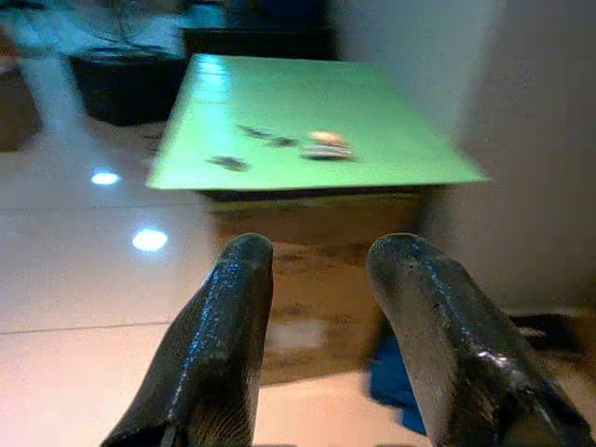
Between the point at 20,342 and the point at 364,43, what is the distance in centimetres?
112.5

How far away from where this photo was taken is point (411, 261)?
0.08 m

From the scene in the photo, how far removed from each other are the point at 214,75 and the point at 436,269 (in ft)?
2.85

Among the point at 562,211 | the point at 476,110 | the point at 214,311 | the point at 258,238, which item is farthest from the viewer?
the point at 562,211

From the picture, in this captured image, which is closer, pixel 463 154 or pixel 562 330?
pixel 463 154

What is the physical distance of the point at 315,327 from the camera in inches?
30.34

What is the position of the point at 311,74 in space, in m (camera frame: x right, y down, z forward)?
(0.033, -0.352, 0.899)

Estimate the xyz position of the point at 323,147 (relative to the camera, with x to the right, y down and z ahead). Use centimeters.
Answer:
(3.9, -11.2, 57.1)

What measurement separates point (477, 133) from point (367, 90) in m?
0.30

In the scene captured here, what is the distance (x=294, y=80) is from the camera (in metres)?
0.86

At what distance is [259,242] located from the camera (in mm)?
97

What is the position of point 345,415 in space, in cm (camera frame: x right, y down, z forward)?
(10.0, 41.1, 79.9)

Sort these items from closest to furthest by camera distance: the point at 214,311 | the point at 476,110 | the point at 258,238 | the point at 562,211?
the point at 214,311 < the point at 258,238 < the point at 476,110 < the point at 562,211

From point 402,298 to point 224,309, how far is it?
40mm

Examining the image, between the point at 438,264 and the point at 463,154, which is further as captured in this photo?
the point at 463,154

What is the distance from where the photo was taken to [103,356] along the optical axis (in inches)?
33.86

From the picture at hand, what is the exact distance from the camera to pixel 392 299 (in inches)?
3.55

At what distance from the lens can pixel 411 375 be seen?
8.4 cm

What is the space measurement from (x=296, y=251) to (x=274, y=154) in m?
0.16

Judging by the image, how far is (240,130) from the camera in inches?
24.56

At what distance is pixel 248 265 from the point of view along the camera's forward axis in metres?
0.08

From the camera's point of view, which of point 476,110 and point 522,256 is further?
point 522,256

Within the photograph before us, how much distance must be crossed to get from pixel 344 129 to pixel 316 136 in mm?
94
